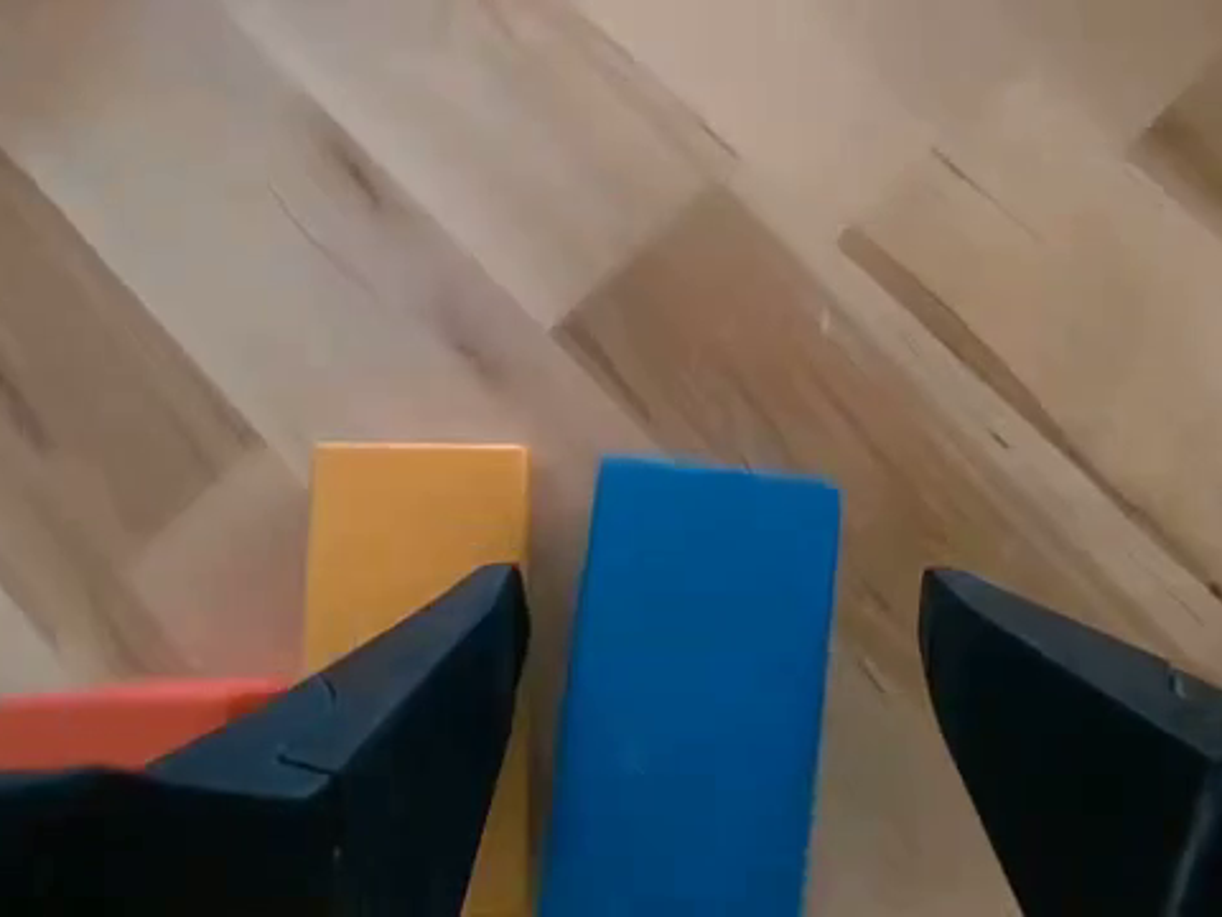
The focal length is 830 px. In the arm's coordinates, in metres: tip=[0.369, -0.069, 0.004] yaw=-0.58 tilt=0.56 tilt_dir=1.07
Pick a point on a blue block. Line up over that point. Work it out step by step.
Blue block: pixel (688, 676)
Where the gripper would land: (729, 599)
Gap right in the picture ≈ -0.005 m
Gap up in the picture ≈ -0.009 m
Picture right, in the arm's axes = (cos(yaw), sin(yaw)) = (cos(-0.58), sin(-0.58)) = (0.836, -0.548)
Picture up, in the arm's axes = (-sin(yaw), cos(yaw)) = (0.548, 0.836)
Move = gap right × picture right + gap up × picture up = -0.005 × (0.836, -0.548) + (-0.009) × (0.548, 0.836) = (-0.009, -0.005) m
New position = tip + move = (0.369, -0.069) + (-0.009, -0.005) = (0.360, -0.074) m
Distance to move = √((-0.009)² + (-0.005)²) = 0.010 m
Lined up to begin with (within 0.02 m)? 0.010 < 0.02, so yes
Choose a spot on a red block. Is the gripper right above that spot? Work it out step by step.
Red block: pixel (110, 722)
Where the gripper would land: (729, 599)
Gap right in the picture ≈ -0.075 m
Gap up in the picture ≈ -0.015 m
Picture right, in the arm's axes = (cos(yaw), sin(yaw)) = (cos(-0.58), sin(-0.58)) = (0.836, -0.548)
Picture up, in the arm's axes = (-sin(yaw), cos(yaw)) = (0.548, 0.836)
Move = gap right × picture right + gap up × picture up = -0.075 × (0.836, -0.548) + (-0.015) × (0.548, 0.836) = (-0.071, 0.029) m
New position = tip + move = (0.369, -0.069) + (-0.071, 0.029) = (0.298, -0.040) m
Distance to move = √((-0.071)² + 0.029²) = 0.077 m
Lined up (within 0.02 m)? 0.077 ≥ 0.02, so no
